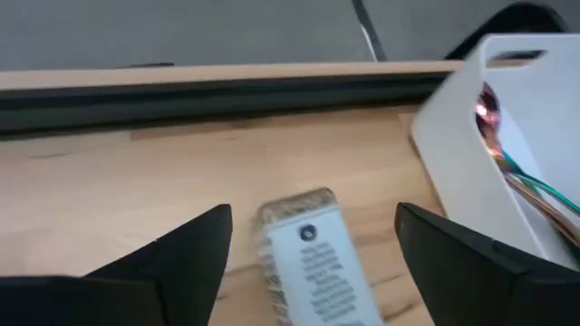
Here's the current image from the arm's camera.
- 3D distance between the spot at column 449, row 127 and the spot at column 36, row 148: 0.247 m
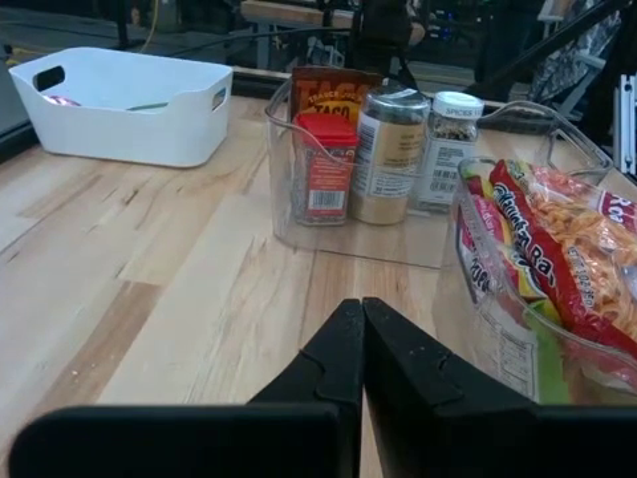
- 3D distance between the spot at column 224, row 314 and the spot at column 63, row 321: 0.099 m
